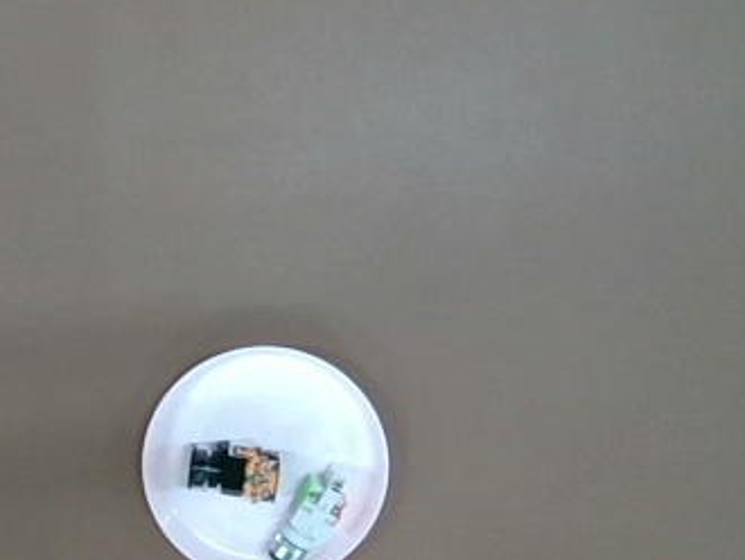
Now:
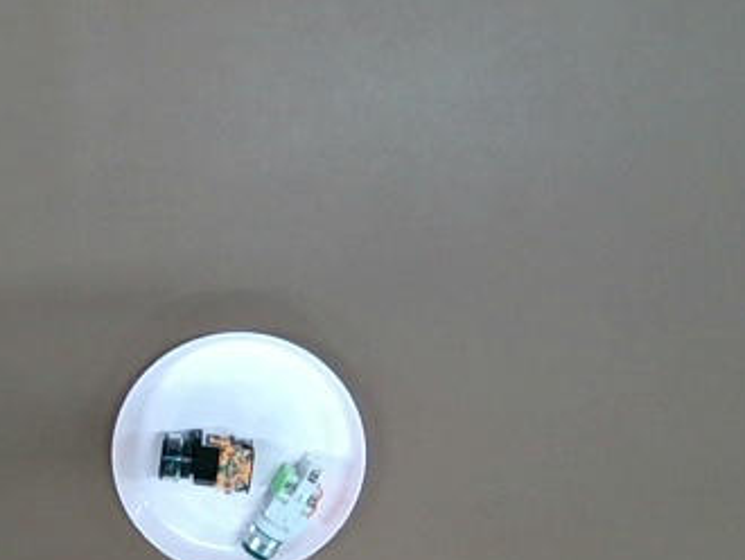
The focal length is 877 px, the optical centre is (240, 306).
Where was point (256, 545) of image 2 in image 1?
[282, 554]
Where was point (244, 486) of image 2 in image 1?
[271, 496]
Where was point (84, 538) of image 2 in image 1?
[116, 547]
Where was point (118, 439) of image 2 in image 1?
[148, 450]
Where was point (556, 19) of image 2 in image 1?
[568, 42]
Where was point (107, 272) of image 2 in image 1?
[137, 289]
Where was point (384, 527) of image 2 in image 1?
[408, 536]
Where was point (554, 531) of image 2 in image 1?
[576, 541]
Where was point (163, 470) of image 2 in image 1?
[192, 480]
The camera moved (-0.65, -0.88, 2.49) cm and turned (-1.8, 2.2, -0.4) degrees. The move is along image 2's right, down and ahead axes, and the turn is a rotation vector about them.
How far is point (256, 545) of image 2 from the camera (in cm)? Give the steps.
In image 1: (282, 554)
Lens distortion: small
Corrected for the turn = (282, 554) rotated by (1.8, -2.2, 0.4) degrees = (246, 524)
Parallax in y = 524 - 545 = -21 px
Pixels from centre = 524 - 306 = 218 px
Depth = (focal length * move down - pixels from centre * move ahead) / parallax = (877 * (-0.88) - 218 * 2.49) / (-21) = (-771.76 - 542.82) / (-21) = -1314.58 / (-21) = 62.6 cm
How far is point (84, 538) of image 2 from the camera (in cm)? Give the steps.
In image 1: (116, 547)
Lens distortion: small
Corrected for the turn = (116, 547) rotated by (1.8, -2.2, 0.4) degrees = (81, 518)
Parallax in y = 518 - 538 = -20 px
Pixels from centre = 518 - 306 = 212 px
Depth = (focal length * move down - pixels from centre * move ahead) / parallax = (877 * (-0.88) - 212 * 2.49) / (-20) = (-771.76 - 527.88) / (-20) = -1299.64 / (-20) = 65.0 cm
